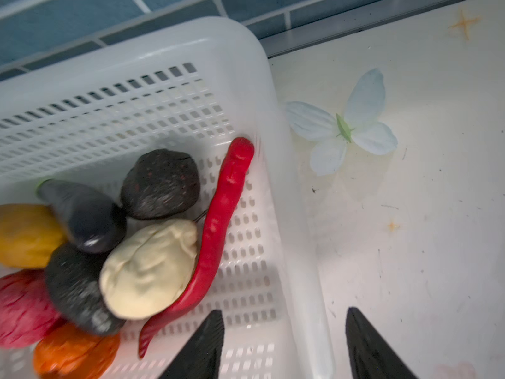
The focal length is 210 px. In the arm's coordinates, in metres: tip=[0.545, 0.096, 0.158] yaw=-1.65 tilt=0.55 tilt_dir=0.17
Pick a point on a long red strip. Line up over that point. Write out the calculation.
Long red strip: pixel (241, 150)
Spot straight below the gripper: (288, 290)
Error right in the image: about -0.053 m
Error up in the image: about 0.103 m
Image right, in the arm's axes = (cos(yaw), sin(yaw)) = (cos(-1.65), sin(-1.65)) = (-0.079, -0.997)
Image up, in the arm's axes = (-sin(yaw), cos(yaw)) = (0.997, -0.079)
Move = error right * image right + error up * image up = -0.053 * (-0.079, -0.997) + 0.103 * (0.997, -0.079) = (0.107, 0.045) m
Target = tip + move = (0.545, 0.096) + (0.107, 0.045) = (0.652, 0.141) m
Distance to move = sqrt(0.107^2 + 0.045^2) = 0.116 m
Lined up before the move (within 0.02 m)? 0.116 >= 0.02, so no
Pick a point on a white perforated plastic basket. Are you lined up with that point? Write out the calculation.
White perforated plastic basket: pixel (178, 88)
Spot straight below the gripper: (288, 290)
Error right in the image: about -0.085 m
Error up in the image: about 0.134 m
Image right, in the arm's axes = (cos(yaw), sin(yaw)) = (cos(-1.65), sin(-1.65)) = (-0.079, -0.997)
Image up, in the arm's axes = (-sin(yaw), cos(yaw)) = (0.997, -0.079)
Move = error right * image right + error up * image up = -0.085 * (-0.079, -0.997) + 0.134 * (0.997, -0.079) = (0.140, 0.074) m
Target = tip + move = (0.545, 0.096) + (0.140, 0.074) = (0.685, 0.170) m
Distance to move = sqrt(0.140^2 + 0.074^2) = 0.158 m
Lined up (within 0.02 m)? 0.158 >= 0.02, so no
